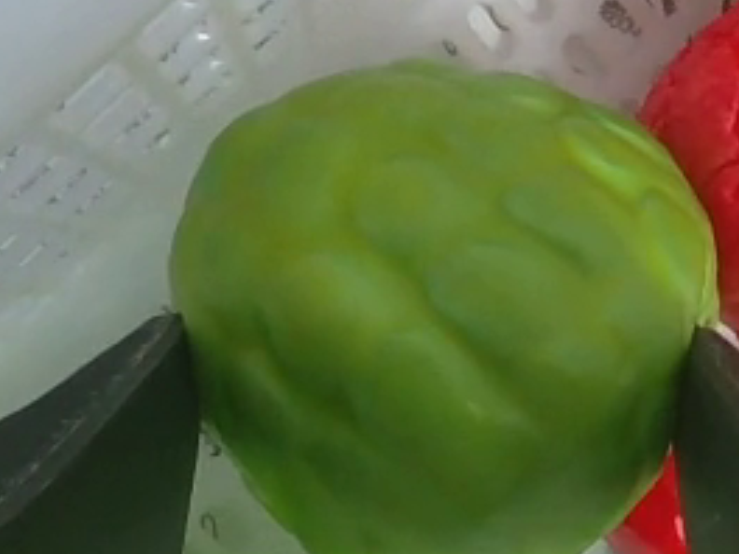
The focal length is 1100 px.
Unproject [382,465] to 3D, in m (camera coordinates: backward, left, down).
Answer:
(-0.125, -0.002, 0.021)

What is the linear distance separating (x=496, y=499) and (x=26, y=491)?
0.05 metres

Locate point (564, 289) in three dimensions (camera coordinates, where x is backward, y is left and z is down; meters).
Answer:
(-0.122, -0.022, 0.001)

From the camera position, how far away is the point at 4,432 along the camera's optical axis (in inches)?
4.14

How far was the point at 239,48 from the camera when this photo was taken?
0.425 feet

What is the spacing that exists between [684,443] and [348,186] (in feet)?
0.17

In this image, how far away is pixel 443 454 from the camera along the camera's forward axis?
122 mm

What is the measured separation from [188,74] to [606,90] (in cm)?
10.0

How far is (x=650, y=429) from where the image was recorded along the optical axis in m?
0.13

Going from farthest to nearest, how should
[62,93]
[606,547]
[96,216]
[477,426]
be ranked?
1. [606,547]
2. [96,216]
3. [477,426]
4. [62,93]

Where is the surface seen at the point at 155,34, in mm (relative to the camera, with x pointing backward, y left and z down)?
(-99, 19, -22)

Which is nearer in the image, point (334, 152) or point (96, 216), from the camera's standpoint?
point (334, 152)

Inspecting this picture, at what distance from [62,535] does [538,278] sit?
2.20 inches

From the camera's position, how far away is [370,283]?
123 mm

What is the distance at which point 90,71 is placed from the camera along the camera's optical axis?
89 millimetres

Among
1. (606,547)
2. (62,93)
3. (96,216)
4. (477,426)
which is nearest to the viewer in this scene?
(62,93)

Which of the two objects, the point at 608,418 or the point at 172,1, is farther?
the point at 608,418

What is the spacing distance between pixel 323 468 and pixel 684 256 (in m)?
0.05

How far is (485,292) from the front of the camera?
0.398 feet

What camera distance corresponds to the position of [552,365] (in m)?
0.12

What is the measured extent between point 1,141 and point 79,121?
17 millimetres

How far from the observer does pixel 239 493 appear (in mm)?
198

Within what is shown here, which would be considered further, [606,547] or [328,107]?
[606,547]
